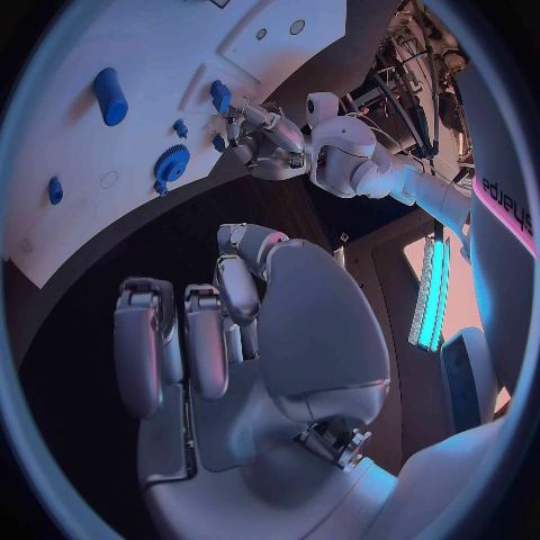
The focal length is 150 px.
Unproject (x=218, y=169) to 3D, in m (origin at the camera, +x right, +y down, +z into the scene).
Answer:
(-0.133, -0.228, 0.381)

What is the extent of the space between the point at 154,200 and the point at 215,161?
158 mm

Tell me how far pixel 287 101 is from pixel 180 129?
0.881 ft

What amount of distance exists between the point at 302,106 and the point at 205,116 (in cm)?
32.5

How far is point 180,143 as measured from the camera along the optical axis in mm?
173

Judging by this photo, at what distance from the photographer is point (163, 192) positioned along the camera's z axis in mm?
207

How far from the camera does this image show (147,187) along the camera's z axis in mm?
188

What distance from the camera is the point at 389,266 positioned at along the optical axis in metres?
1.919

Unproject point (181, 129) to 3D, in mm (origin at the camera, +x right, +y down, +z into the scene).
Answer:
(-103, -138, 139)

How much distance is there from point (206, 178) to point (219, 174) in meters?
0.068

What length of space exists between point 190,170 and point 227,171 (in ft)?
0.689

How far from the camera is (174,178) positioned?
0.664 feet

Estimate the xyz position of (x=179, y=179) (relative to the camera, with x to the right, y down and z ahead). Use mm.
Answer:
(-174, -146, 255)

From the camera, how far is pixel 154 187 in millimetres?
198

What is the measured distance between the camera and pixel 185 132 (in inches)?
5.61

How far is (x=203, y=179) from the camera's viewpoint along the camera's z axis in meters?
0.359

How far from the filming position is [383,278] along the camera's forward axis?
1.896 meters

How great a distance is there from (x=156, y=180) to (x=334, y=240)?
3.018 m
